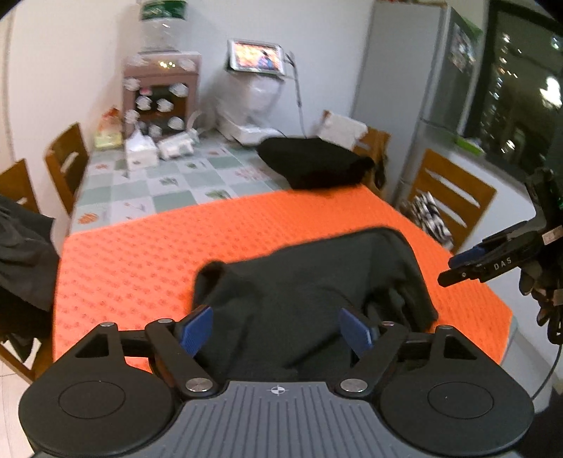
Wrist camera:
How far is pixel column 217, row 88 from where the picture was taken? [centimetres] 95.0 cm
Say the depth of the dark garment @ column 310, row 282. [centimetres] 34.4 cm
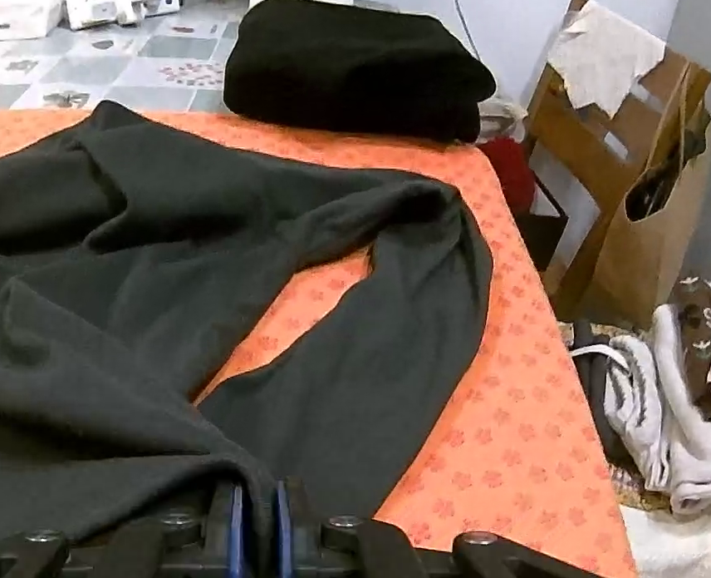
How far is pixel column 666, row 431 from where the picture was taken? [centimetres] 73.3 cm
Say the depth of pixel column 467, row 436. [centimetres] 33.5 cm
